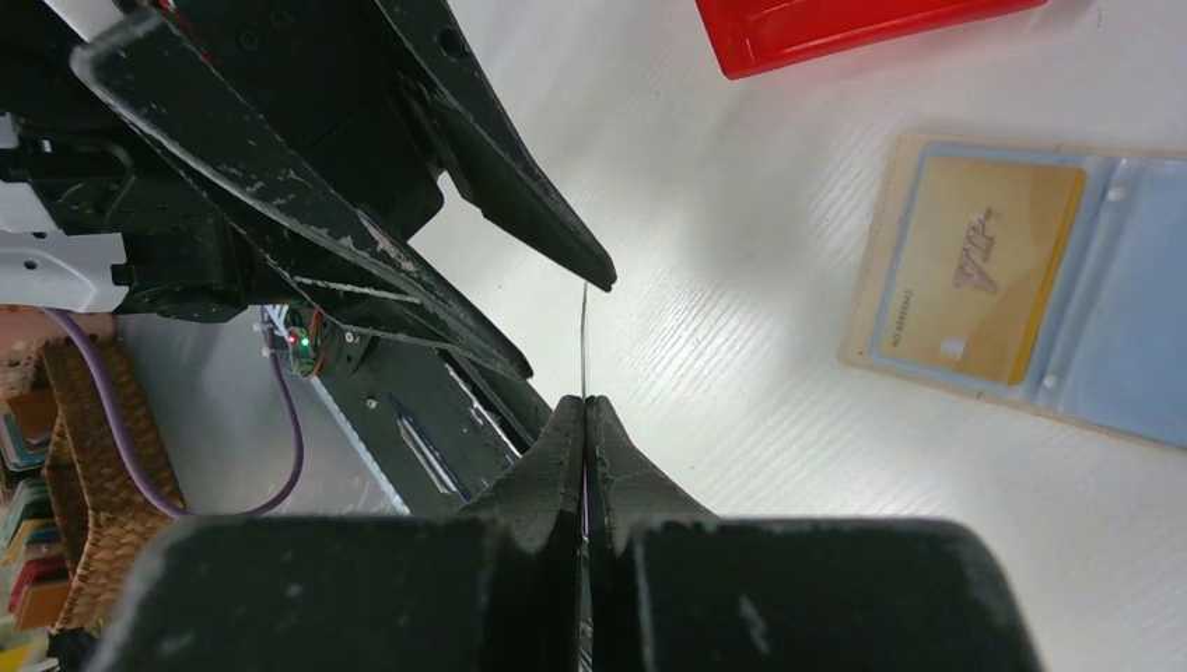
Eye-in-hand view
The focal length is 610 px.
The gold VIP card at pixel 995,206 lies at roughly 24 cm from the camera.
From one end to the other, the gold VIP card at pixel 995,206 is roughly 9 cm.
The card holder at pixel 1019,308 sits 24 cm from the camera.
